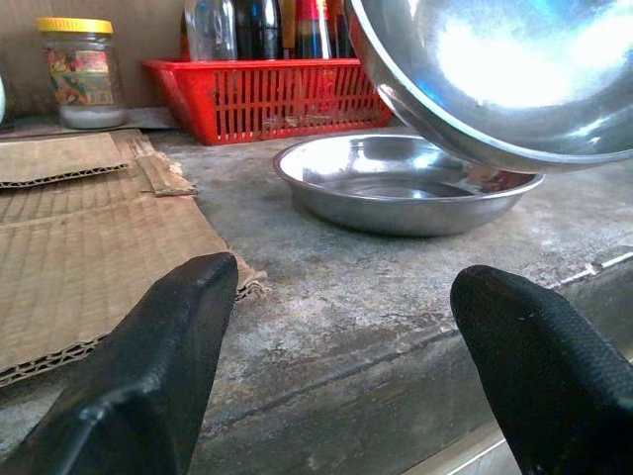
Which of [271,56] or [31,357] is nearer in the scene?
[31,357]

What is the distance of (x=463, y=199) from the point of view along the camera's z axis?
187 mm

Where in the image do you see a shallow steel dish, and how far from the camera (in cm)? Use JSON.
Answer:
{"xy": [397, 188], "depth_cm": 28.8}

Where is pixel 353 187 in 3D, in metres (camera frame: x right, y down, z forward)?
(0.024, -0.035, 0.290)

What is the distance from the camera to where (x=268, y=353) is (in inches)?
5.31

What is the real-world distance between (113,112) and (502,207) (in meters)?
0.465

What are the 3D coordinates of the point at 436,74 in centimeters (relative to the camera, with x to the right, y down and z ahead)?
(5.1, -7.1, 17.6)

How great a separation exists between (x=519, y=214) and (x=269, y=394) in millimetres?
201

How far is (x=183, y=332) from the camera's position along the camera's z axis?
6.5 centimetres

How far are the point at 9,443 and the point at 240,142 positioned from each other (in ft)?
1.226

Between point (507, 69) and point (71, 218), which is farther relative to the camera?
point (71, 218)

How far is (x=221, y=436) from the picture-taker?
11.5cm

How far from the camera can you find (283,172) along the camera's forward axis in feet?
0.752

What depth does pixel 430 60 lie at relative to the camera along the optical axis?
17.7 centimetres

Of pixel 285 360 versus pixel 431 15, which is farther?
pixel 431 15

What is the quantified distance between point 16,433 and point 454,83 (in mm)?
197

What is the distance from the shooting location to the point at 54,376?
0.393 ft

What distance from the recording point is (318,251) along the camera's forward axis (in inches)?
7.99
